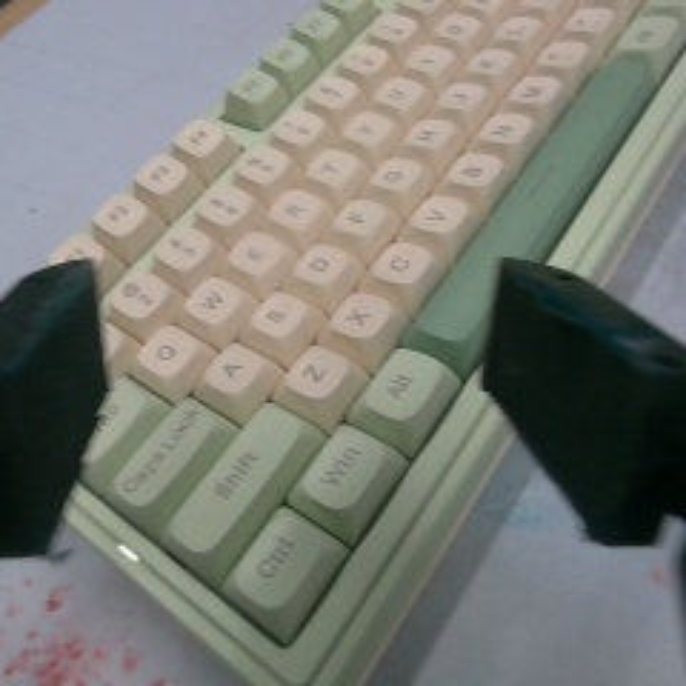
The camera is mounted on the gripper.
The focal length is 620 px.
Based on this photo, what's the distance between the keyboard near (x=441, y=135) and the Ctrl near (x=287, y=570)?
A. 0.255m
B. 0.131m
Answer: B
Quick one: is the Ctrl near (x=287, y=570) under 0.03m wide?
A. No
B. Yes
Answer: B
How far away does the Ctrl near (x=287, y=570) sit from the point where this was shot?
A. 0.123m
B. 0.212m
Answer: A
Can you tell how far the keyboard near (x=441, y=135) is from the camera?
A. 0.401m
B. 0.271m
C. 0.183m
Answer: C
